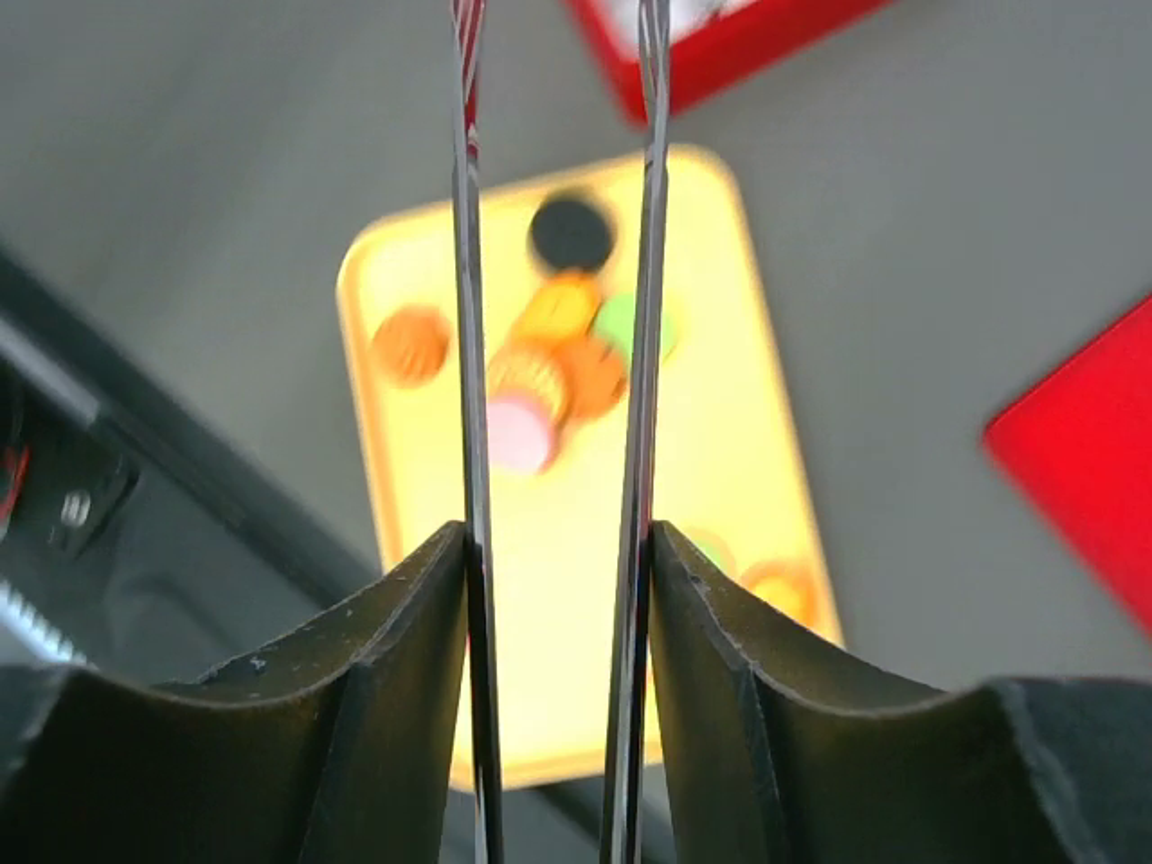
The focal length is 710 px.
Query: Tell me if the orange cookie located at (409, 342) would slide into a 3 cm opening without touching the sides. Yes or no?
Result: No
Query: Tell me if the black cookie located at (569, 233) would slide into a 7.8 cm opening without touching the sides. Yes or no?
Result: Yes
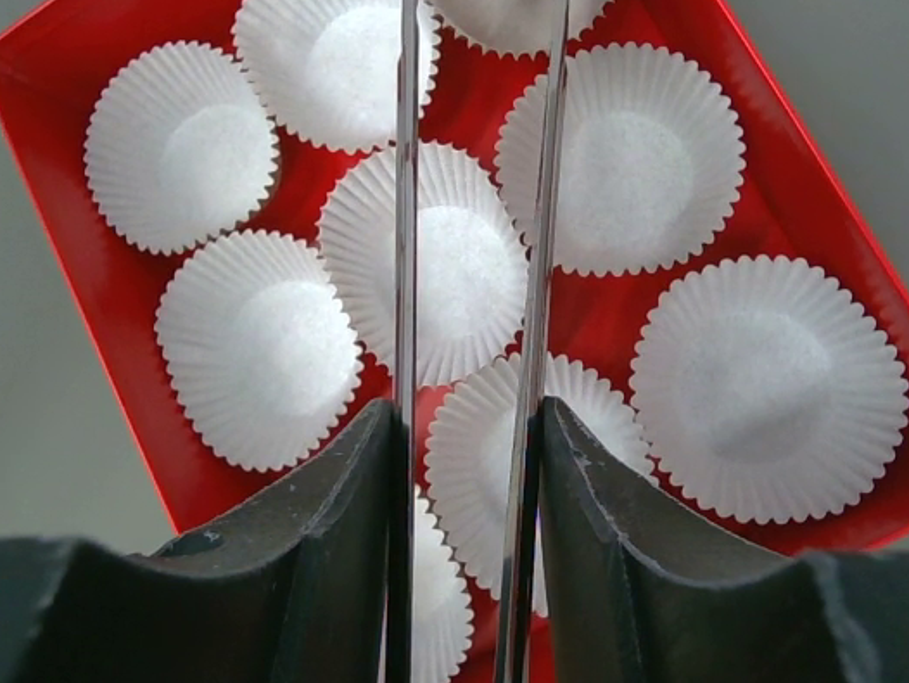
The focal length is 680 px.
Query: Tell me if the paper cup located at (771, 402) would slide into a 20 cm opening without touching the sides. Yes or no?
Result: Yes
